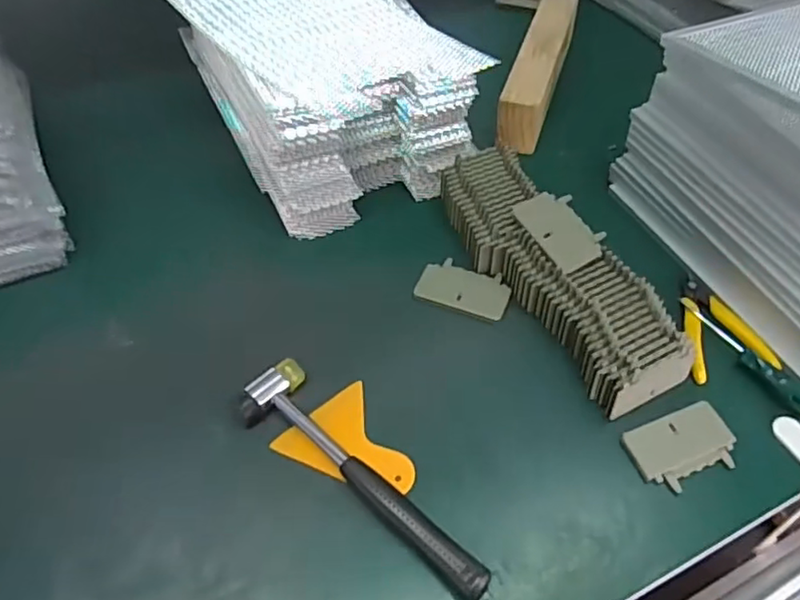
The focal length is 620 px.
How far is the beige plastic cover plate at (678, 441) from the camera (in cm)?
50.2
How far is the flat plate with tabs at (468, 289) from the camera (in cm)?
59.8
